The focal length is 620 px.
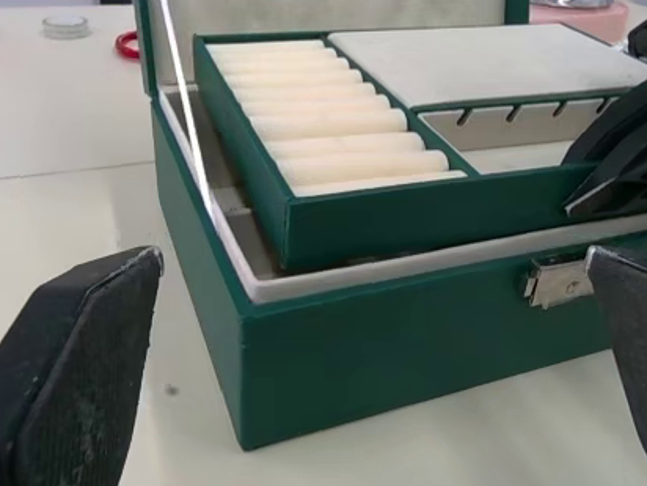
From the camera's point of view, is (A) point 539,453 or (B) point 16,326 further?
(A) point 539,453

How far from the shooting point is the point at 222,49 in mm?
290

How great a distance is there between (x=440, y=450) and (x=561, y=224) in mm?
85

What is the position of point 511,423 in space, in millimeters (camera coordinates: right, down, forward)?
(65, 63, 221)

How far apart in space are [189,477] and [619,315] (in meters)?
0.149

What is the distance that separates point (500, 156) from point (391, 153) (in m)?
0.063

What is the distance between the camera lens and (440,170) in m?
0.203

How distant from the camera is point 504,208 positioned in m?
0.196

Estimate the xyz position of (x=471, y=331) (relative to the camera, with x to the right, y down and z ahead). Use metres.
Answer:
(0.050, 0.029, 0.211)

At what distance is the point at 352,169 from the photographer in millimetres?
200

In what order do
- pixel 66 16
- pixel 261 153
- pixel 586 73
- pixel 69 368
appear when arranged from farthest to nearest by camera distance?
pixel 66 16 → pixel 586 73 → pixel 261 153 → pixel 69 368

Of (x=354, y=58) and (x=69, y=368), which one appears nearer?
(x=69, y=368)

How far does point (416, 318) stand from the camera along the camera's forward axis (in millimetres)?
198

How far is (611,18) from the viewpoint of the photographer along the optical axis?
2.155 feet

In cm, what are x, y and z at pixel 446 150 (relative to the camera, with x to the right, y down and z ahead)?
(4.1, -3.1, 20.8)

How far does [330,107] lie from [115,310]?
173mm

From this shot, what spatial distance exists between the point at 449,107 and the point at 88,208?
0.196 m

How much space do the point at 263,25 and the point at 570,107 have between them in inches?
6.58

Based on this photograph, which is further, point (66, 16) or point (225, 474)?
point (66, 16)

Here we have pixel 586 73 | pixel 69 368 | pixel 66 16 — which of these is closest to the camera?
pixel 69 368

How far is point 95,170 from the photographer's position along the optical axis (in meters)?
0.360

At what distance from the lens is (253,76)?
264 mm

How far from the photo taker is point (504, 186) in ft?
0.624
